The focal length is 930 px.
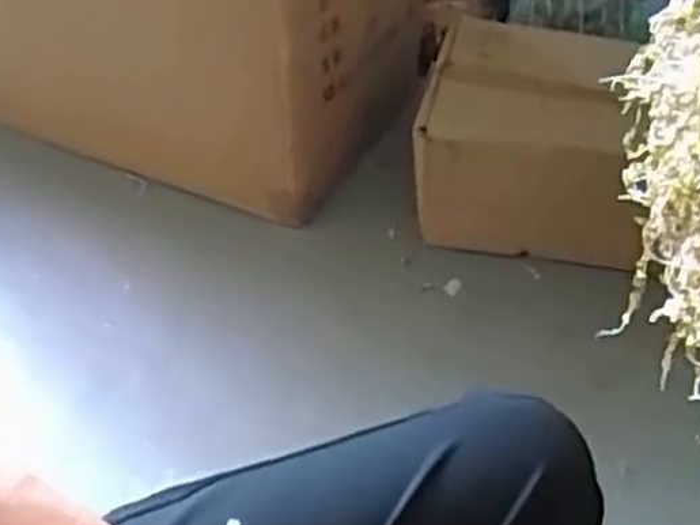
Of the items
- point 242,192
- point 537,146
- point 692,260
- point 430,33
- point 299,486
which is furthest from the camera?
point 430,33

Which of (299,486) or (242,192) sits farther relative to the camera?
(242,192)

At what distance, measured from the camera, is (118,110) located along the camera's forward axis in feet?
4.558

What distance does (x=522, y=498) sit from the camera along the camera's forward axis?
1.506 ft

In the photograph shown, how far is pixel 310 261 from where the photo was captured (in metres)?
1.309

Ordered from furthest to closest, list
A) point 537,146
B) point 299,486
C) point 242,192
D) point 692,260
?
point 242,192, point 537,146, point 299,486, point 692,260

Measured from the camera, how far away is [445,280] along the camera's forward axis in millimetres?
1274

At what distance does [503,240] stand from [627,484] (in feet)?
1.374

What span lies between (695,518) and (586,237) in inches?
17.04

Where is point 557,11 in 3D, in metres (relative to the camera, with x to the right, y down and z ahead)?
(0.354, -0.428, 1.552)

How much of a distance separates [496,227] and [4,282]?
2.182 feet

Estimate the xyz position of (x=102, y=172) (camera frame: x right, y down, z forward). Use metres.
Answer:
(-0.366, -0.136, 1.461)

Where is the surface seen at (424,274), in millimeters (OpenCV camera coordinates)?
(104, 16, 1282)

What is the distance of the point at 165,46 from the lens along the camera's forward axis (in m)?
1.289

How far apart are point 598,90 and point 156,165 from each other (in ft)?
2.166

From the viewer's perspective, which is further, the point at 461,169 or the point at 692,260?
the point at 461,169

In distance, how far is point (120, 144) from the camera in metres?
1.433

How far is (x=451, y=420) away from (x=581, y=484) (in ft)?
0.247

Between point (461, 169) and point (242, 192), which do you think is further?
point (242, 192)

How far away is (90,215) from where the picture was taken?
4.558ft

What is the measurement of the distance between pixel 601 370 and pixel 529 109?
38.2cm

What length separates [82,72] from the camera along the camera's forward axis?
1360mm

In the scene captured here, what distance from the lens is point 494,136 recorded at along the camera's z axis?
1234 mm
